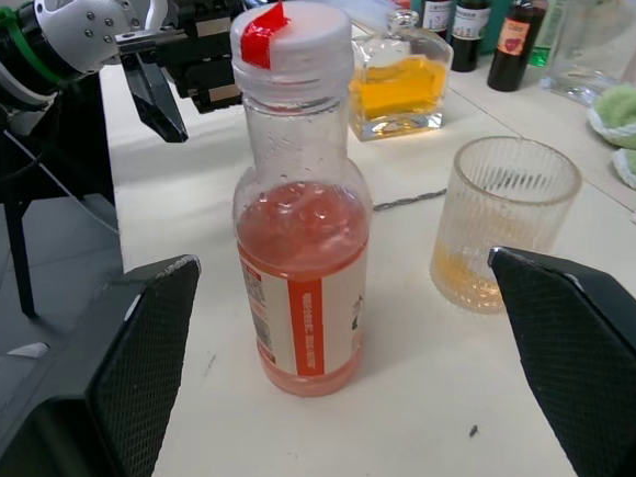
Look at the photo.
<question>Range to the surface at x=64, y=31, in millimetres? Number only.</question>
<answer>281</answer>
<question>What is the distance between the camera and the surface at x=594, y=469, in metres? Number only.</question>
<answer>0.071</answer>
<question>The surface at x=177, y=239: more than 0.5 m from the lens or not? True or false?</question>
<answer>False.</answer>
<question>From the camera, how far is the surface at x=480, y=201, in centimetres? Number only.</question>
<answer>23.5</answer>
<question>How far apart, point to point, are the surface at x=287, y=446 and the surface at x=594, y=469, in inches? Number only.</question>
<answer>7.3</answer>
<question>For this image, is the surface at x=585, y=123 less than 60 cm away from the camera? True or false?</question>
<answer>True.</answer>
